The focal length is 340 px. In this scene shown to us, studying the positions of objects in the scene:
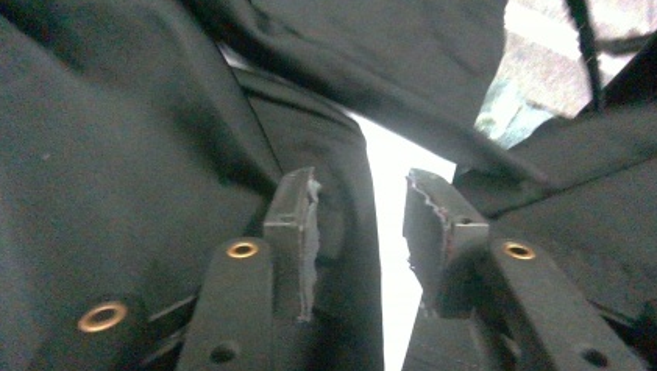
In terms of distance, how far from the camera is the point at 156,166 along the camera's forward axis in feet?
0.432

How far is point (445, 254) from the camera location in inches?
2.93

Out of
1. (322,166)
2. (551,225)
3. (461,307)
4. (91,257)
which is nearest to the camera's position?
(461,307)

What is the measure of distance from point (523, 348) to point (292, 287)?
0.152 ft

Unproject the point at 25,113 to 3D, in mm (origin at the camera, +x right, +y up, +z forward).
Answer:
(-113, 27, 125)

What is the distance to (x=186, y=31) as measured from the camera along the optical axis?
0.453 feet

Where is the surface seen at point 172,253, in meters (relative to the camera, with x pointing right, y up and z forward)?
(-0.059, -0.026, 0.128)

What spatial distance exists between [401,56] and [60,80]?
0.144 metres

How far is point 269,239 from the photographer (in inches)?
3.00

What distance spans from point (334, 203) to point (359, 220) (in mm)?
12

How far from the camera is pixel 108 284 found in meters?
0.112

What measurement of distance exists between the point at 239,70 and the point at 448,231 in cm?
12.5

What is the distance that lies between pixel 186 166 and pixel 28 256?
5.8 cm

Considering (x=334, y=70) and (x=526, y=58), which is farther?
(x=526, y=58)

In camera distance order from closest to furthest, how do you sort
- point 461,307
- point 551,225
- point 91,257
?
point 461,307 < point 91,257 < point 551,225

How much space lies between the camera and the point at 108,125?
4.81 inches

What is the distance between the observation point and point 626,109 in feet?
0.666

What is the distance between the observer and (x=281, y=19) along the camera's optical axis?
15.4cm

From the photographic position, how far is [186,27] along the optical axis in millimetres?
139

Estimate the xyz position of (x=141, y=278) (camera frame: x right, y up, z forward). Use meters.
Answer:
(-0.066, -0.033, 0.119)

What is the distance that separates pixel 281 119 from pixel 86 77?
7.7 centimetres

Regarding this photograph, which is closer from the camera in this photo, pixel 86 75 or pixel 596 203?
pixel 86 75
